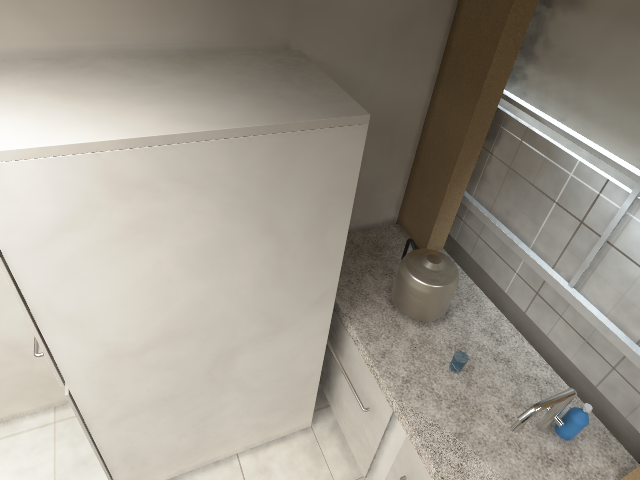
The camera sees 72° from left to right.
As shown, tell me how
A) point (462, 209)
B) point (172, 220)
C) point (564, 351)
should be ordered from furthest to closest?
point (462, 209), point (564, 351), point (172, 220)

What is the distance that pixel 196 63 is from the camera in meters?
1.515

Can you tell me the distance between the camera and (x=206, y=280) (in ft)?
4.987

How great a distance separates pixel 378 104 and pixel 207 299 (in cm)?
122.5

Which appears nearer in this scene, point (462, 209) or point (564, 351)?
point (564, 351)

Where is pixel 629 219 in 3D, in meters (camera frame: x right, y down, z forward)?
(1.193, -0.079, 1.705)

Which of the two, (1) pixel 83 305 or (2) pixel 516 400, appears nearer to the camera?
(1) pixel 83 305

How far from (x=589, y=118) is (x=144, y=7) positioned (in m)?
1.797

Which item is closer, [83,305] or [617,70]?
[83,305]

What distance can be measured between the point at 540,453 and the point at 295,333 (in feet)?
3.518

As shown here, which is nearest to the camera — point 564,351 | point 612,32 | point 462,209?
point 612,32

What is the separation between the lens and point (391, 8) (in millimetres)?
1836

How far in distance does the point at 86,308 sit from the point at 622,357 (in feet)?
6.752

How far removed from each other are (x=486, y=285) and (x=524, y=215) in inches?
24.60

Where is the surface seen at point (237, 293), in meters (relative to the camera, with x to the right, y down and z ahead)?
(-0.303, 0.197, 1.626)

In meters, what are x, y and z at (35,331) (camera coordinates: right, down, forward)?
(-0.873, 0.281, 1.357)

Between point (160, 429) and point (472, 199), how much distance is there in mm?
1957

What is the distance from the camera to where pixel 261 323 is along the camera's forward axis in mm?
1800

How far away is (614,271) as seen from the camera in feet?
5.902

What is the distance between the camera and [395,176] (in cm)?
248.3

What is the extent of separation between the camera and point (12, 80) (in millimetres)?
1270

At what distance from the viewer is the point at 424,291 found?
6.623 feet

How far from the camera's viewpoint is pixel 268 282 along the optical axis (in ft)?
5.435
